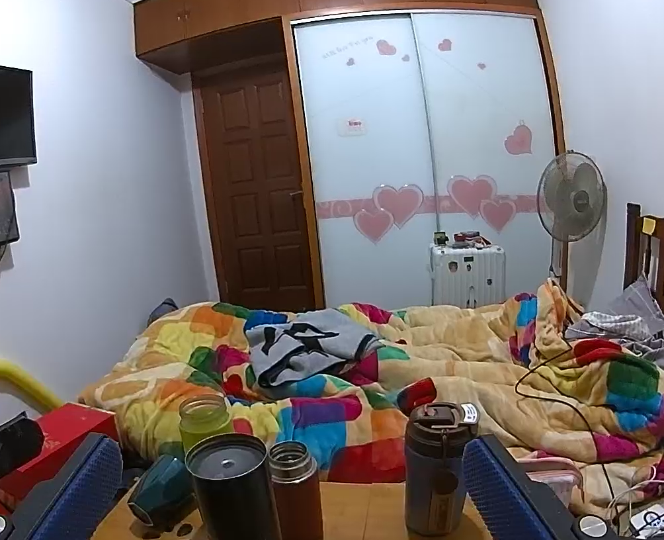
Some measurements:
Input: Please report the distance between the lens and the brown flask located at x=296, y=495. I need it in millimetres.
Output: I'd say 385 millimetres.
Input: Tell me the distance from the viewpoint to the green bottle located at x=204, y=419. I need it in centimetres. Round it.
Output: Maybe 39 centimetres.
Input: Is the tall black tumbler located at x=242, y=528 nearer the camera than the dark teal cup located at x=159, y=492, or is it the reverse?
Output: That's the tall black tumbler.
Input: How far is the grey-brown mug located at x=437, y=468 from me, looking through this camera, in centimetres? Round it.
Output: Around 38 centimetres.
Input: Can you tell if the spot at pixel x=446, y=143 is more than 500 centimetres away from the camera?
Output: no
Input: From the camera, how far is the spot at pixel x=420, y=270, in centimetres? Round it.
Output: Roughly 236 centimetres from the viewpoint.
